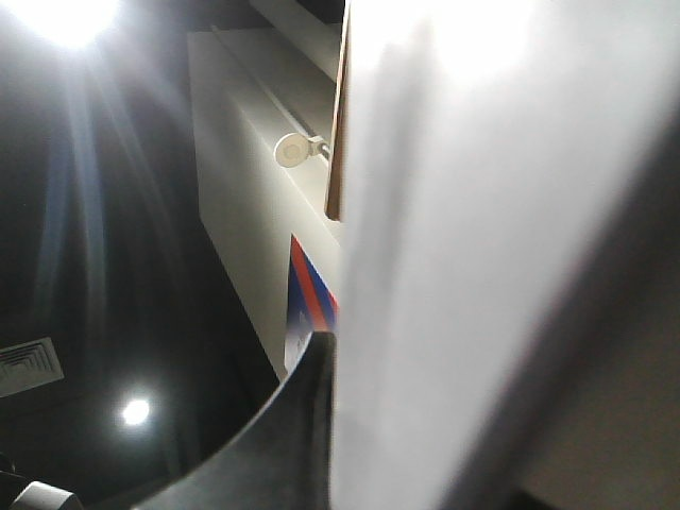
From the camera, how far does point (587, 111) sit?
3.6 centimetres

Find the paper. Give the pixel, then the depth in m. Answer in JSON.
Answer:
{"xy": [478, 213], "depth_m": 0.044}

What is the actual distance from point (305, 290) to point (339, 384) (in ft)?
5.001

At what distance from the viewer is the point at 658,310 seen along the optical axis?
2.73 inches

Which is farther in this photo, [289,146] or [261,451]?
[289,146]

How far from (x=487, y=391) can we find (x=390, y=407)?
17 mm

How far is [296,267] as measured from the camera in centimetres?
161.3

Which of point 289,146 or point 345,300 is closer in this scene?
point 345,300

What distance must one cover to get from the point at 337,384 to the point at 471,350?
34 mm

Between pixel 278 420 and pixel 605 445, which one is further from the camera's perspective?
pixel 605 445

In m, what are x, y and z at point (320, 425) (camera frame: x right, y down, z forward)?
(-0.003, 0.029, 0.081)

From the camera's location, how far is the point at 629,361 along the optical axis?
93 mm

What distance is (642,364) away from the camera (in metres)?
0.089

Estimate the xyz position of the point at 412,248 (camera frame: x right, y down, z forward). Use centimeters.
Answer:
(0.7, 0.1, 5.4)

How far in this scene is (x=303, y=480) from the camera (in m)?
0.068

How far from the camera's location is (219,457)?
71 millimetres

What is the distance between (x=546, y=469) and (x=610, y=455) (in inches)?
0.91

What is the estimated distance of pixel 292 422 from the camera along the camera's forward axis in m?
0.080
